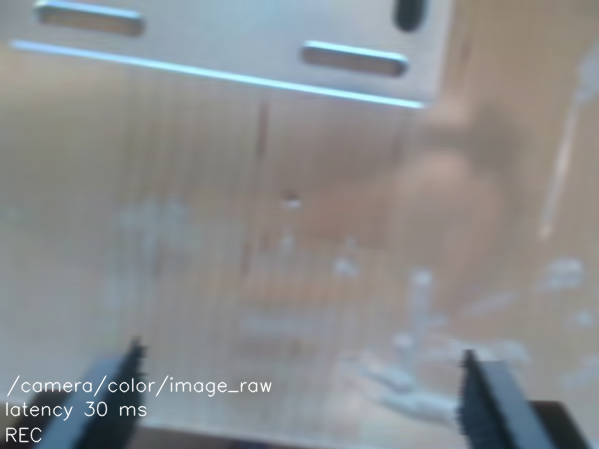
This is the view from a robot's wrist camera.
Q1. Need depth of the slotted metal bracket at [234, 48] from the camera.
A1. About 16.6 cm.

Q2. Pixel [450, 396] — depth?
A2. About 18.6 cm.

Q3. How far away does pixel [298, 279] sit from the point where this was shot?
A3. About 17.9 cm.

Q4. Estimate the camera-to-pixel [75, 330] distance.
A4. About 18.2 cm.

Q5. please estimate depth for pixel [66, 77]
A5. About 16.8 cm.

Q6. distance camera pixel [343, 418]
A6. About 18.6 cm.

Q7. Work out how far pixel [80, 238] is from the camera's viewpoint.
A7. About 17.7 cm.

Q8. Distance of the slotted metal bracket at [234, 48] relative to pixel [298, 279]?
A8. About 7.2 cm.

